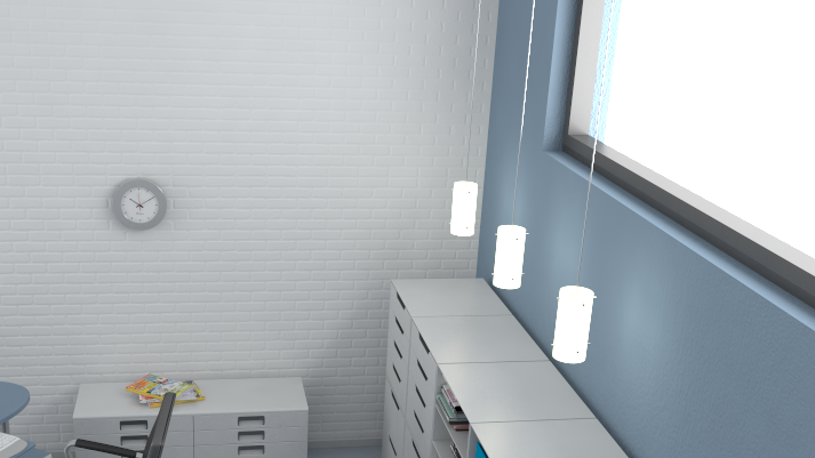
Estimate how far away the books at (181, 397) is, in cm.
555.3
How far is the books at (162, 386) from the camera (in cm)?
552.7
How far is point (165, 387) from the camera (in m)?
5.523
